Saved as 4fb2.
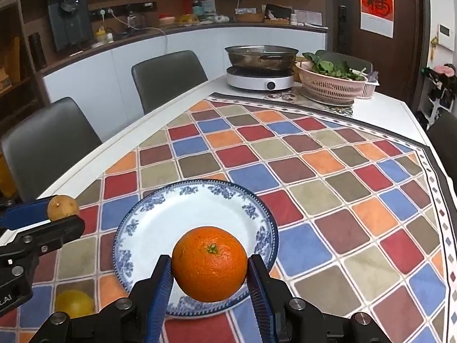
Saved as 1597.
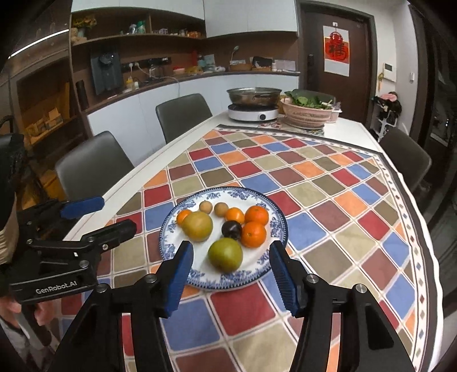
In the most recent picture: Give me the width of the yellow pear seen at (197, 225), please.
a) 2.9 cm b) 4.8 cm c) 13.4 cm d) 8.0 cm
b

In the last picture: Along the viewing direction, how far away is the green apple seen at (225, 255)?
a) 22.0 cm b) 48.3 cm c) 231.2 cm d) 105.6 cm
a

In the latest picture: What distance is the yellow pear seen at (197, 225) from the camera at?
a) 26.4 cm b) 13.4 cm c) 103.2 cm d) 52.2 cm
a

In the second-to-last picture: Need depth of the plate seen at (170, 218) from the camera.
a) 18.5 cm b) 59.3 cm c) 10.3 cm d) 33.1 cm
d

